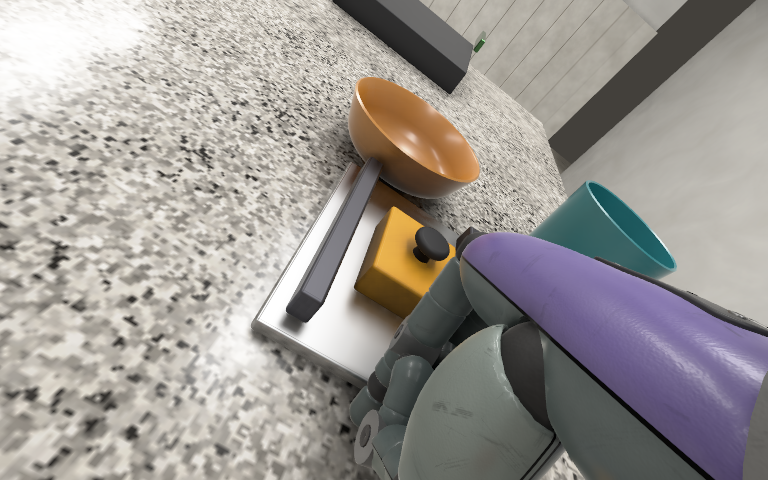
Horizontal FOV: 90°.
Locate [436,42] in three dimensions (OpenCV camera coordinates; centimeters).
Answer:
(8.1, -30.3, 59.4)

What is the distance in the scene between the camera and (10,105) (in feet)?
0.555

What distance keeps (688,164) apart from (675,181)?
0.482 feet

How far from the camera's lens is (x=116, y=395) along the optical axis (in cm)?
12.5

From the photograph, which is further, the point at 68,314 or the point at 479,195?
the point at 479,195

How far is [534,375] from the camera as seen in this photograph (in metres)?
0.074

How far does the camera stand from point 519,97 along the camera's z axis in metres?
3.864

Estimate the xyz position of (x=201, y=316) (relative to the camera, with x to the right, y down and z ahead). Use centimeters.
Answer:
(-7.4, 3.1, 15.7)

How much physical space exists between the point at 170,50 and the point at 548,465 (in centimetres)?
30.9

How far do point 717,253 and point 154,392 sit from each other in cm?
280.1

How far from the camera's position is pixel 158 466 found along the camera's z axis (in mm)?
119

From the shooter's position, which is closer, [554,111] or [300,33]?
[300,33]

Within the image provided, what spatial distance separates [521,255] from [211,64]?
0.901 feet

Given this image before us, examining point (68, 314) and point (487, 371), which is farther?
point (68, 314)

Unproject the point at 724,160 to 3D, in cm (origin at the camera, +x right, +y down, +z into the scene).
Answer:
(220.1, -51.4, 249.8)

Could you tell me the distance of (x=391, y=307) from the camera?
0.205m

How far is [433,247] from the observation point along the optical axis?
0.205 metres

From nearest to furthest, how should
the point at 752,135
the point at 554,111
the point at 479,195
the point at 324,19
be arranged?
1. the point at 479,195
2. the point at 324,19
3. the point at 752,135
4. the point at 554,111

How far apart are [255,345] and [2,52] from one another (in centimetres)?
18.7

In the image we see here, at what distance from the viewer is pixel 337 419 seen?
16.1 cm

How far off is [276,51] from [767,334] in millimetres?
381

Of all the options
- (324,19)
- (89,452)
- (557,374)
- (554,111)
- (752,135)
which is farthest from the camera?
(554,111)

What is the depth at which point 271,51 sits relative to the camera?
0.347 meters
